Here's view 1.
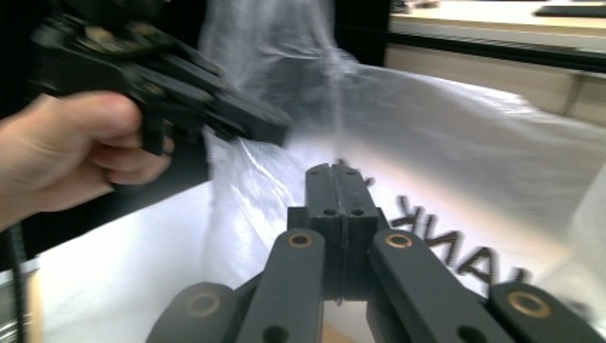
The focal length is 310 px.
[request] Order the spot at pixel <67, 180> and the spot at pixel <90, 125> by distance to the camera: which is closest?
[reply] the spot at pixel <90, 125>
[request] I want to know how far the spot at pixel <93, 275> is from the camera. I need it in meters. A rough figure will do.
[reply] about 0.42 m
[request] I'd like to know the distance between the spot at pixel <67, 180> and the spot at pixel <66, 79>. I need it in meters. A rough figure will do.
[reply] about 0.07 m
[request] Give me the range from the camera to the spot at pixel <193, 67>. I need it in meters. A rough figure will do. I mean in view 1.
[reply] about 0.19 m
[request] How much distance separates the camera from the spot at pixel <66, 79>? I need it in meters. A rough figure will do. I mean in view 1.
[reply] about 0.16 m
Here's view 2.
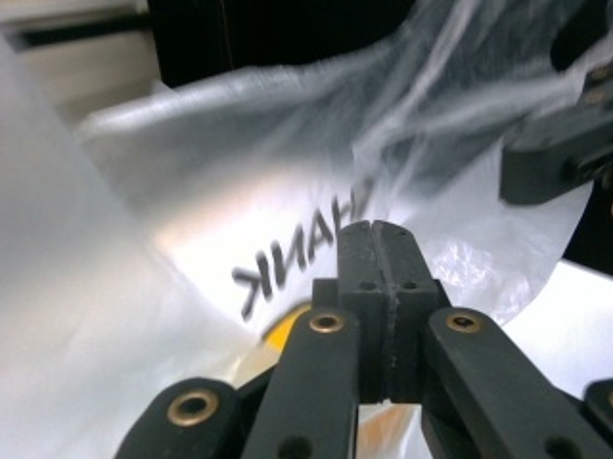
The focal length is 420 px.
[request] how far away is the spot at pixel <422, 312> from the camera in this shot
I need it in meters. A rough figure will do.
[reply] about 0.08 m
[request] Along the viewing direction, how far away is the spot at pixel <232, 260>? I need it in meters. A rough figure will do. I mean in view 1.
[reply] about 0.41 m
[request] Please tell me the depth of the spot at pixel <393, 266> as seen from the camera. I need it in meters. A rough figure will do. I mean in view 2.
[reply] about 0.09 m
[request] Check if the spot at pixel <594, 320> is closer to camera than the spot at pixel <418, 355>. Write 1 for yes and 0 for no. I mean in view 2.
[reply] 0
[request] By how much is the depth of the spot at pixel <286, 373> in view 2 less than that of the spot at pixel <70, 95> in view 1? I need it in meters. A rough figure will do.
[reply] 0.11 m
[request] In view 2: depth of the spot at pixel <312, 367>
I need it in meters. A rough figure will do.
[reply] about 0.06 m
